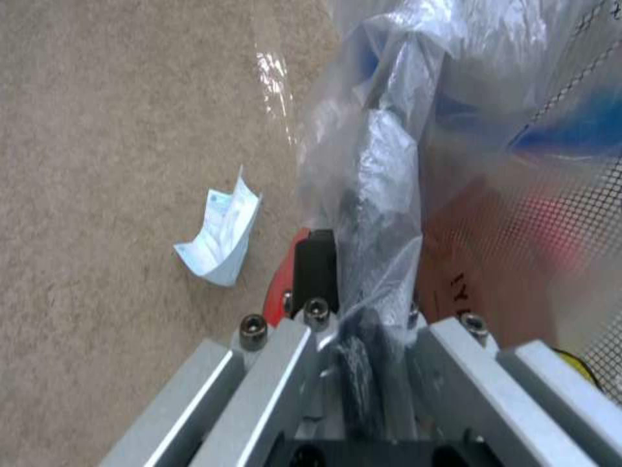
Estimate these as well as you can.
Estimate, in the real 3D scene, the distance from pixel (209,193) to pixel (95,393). Straight line: 21.8 cm.
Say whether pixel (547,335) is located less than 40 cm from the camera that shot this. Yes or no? yes
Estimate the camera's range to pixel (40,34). About 45.3 cm.
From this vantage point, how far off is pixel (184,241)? It's roughly 40.9 cm from the lens.
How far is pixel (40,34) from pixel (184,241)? That's roughly 32.2 cm.
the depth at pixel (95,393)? 35.8 cm or so.
